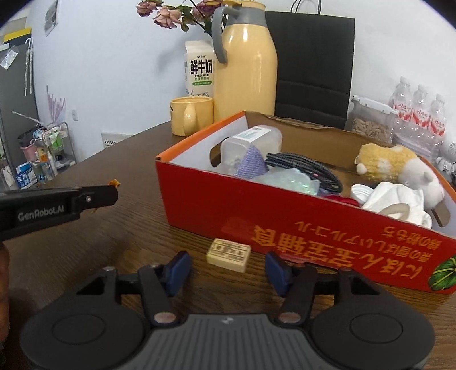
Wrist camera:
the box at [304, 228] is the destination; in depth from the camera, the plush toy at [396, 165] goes closer
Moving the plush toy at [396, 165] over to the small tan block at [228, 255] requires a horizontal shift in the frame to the left.
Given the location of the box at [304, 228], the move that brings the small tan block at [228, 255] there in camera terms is 5cm right, 2cm up and 2cm back.
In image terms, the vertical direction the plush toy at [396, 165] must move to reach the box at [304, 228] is down.
